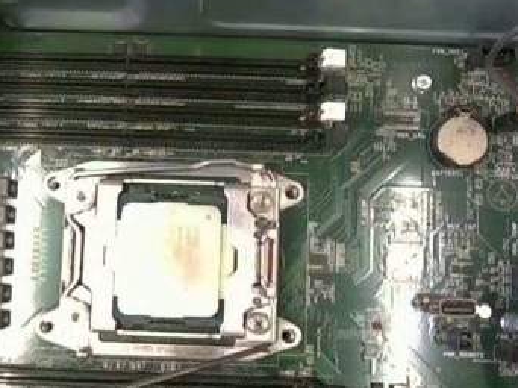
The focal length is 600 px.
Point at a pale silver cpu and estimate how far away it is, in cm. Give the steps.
Position in the image: (168, 241)
Edges: (166, 356), (168, 162)
Span in pixels = sqrt((168 - 166)^2 + (356 - 162)^2) = 194 px
Real span: about 7.5 cm
Distance from the camera = focal length * real span / span in pixels = 600 * 7.5 / 194 = 23.2 cm
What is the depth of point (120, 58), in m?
0.240
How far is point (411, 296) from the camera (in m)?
0.235
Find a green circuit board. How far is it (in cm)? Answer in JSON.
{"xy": [397, 234], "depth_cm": 23.7}
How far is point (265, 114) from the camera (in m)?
0.237
